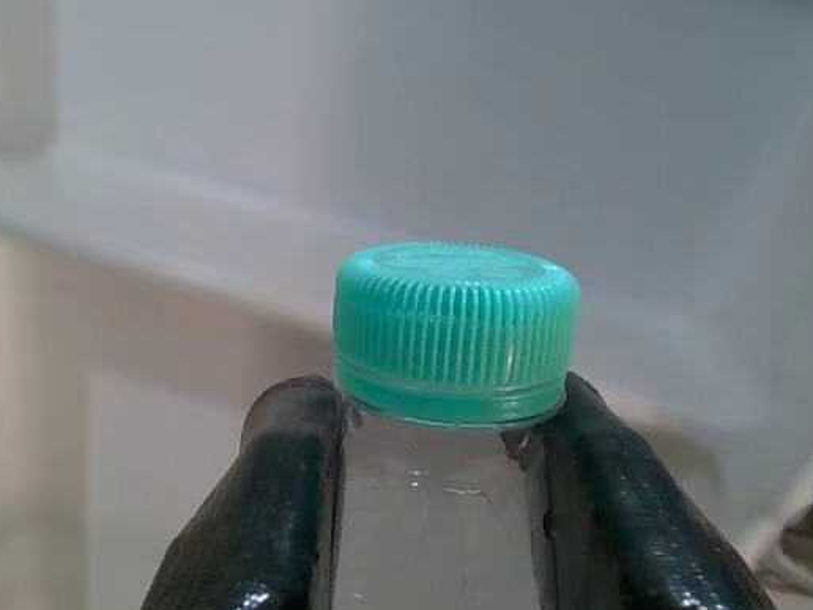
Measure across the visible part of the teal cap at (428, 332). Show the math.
Actual span ≈ 3.0 cm
Edges: (333, 325), (574, 345)
Span in pixels = √((574 - 333)² + (345 - 325)²) = 242 px
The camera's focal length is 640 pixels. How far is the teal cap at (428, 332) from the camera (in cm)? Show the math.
Depth = focal length · actual span / span in pixels = 640 · 3.0 / 242 = 7.9 cm
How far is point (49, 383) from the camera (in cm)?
32.0
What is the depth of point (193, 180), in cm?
24.0
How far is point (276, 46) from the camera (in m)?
0.214
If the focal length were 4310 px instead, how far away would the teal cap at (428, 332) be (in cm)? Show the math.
Depth = focal length · actual span / span in pixels = 4310 · 3.0 / 242 = 53.4 cm
